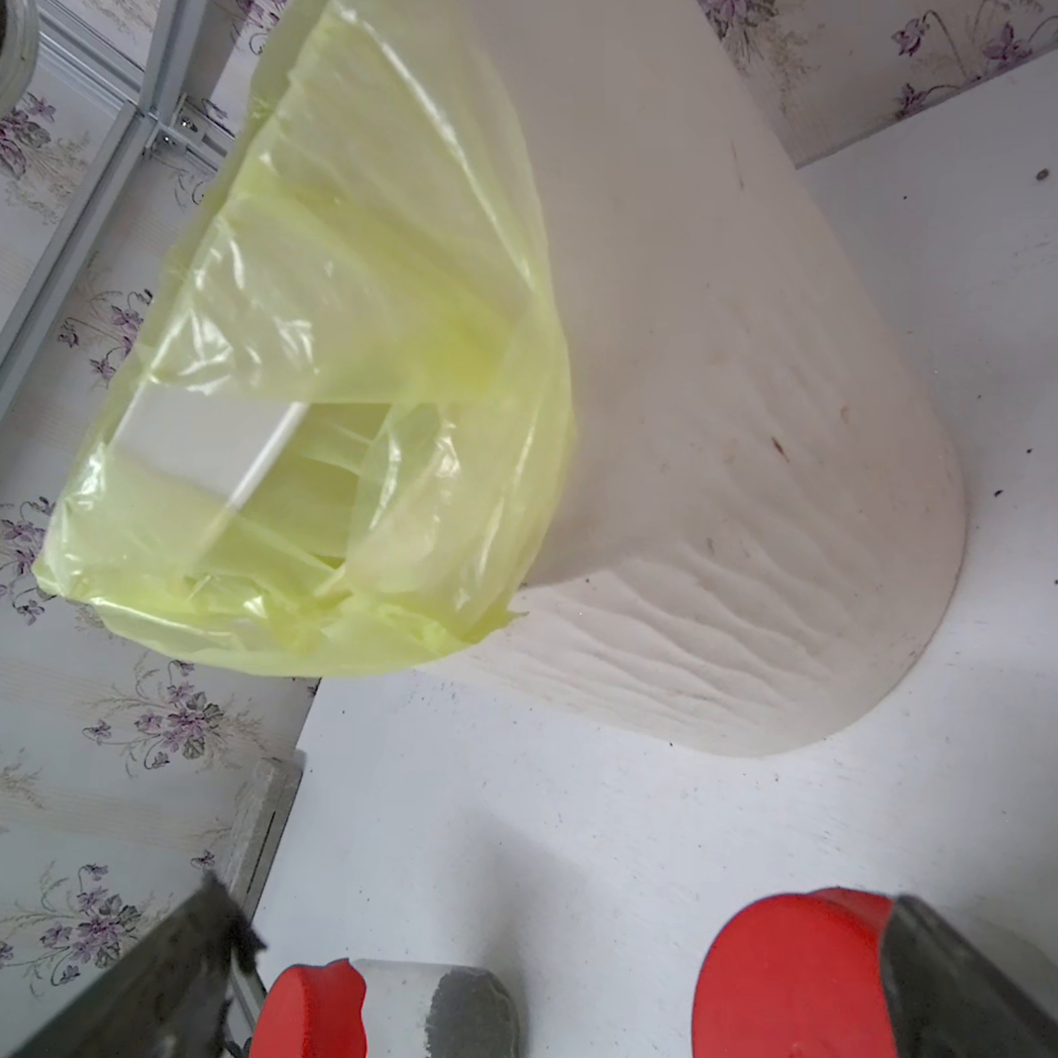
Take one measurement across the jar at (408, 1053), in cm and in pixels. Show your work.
True span ≈ 14.0 cm
Edge pixels: (249, 1053), (518, 1053)
Span in the image = 518 - 249 = 269 px
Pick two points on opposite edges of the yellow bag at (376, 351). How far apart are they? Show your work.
True span ≈ 12.9 cm
Edge pixels: (235, 668), (498, 81)
Span in the image = √((498 - 235)² + (668 - 81)²) = 643 px
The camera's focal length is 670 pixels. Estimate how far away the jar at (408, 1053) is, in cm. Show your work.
Depth = focal length · true span / span in the image = 670 · 14.0 / 269 = 34.9 cm
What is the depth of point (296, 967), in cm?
33.7
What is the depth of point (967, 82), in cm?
42.6
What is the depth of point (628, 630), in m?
0.214
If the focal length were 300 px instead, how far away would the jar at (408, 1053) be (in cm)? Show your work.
Depth = focal length · true span / span in the image = 300 · 14.0 / 269 = 15.6 cm
